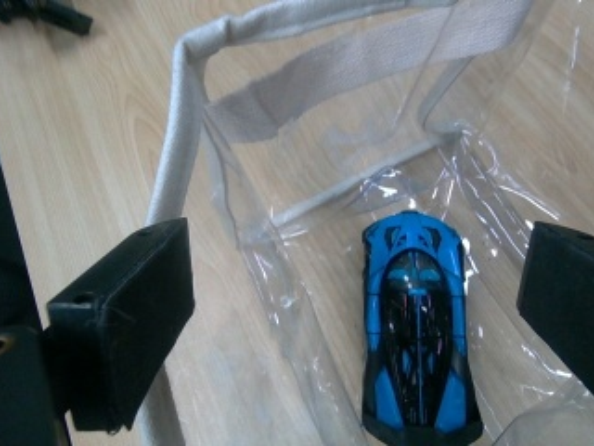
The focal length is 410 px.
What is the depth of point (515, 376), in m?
0.263
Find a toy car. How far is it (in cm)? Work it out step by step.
Pixel: (420, 411)
Opposite edges: (366, 329), (464, 327)
Size in pixels = √((464 − 366)² + (329 − 327)²) = 98 px
Real size ≈ 6.1 cm
Distance = focal length × real size / size in pixels = 410 × 6.1 / 98 = 25.5 cm
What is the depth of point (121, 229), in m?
0.324
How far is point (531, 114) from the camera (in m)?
0.327
